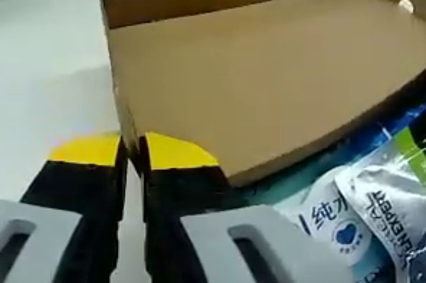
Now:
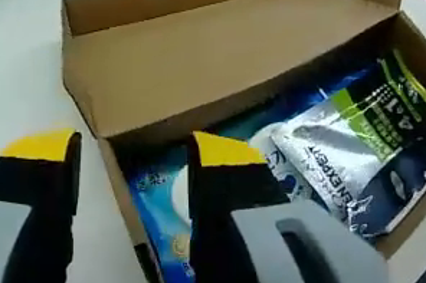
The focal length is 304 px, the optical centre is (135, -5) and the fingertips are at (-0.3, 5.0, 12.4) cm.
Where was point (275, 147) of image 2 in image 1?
[339, 194]
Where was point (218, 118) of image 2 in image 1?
[283, 164]
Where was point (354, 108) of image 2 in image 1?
[416, 148]
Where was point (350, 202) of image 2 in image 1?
[410, 250]
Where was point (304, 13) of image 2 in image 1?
[364, 26]
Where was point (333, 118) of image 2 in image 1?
[396, 160]
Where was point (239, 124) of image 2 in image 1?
[302, 168]
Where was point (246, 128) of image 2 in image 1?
[309, 172]
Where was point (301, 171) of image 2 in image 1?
[364, 219]
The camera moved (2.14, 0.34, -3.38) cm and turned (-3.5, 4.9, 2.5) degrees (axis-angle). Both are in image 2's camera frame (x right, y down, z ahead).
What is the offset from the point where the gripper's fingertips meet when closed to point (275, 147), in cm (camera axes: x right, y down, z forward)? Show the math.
Same point in image 1: (339, 194)
Lens distortion: too large to triangulate
Depth ~ 18.1 cm
Right of the camera ~ 10.0 cm
Down from the camera ~ 10.9 cm
Offset = (right, down, depth) - fingertips = (10.0, 10.9, 18.1) - (-0.3, 5.0, 12.4) = (10.3, 5.9, 5.7) cm
Between the fingers? no
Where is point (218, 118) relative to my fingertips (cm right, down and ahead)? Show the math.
Same point in image 1: (283, 164)
Lens distortion: too large to triangulate
Depth ~ 18.4 cm
Right of the camera ~ 5.5 cm
Down from the camera ~ 8.2 cm
Offset = (right, down, depth) - fingertips = (5.5, 8.2, 18.4) - (-0.3, 5.0, 12.4) = (5.8, 3.2, 6.0) cm
Between the fingers? no
